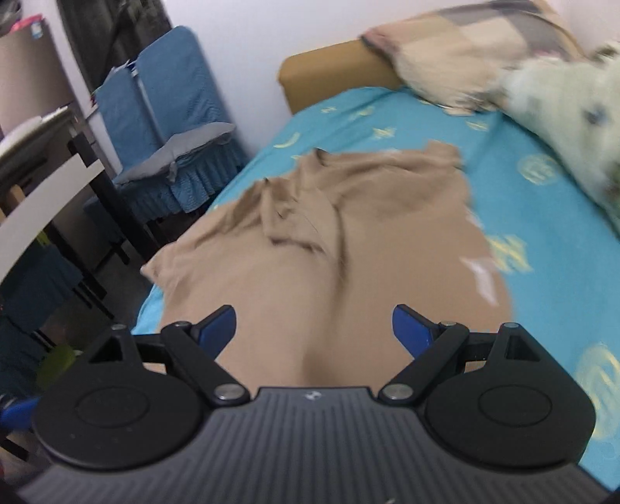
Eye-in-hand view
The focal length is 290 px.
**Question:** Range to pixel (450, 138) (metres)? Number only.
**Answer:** 0.456

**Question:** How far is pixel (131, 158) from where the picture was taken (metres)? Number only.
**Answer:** 1.303

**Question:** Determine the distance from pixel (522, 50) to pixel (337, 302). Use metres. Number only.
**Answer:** 0.811

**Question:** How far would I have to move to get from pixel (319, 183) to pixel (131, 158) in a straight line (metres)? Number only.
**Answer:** 1.387

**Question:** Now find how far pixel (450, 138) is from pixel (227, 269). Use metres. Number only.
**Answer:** 0.428

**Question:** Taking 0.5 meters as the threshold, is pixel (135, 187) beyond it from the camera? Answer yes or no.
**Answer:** yes

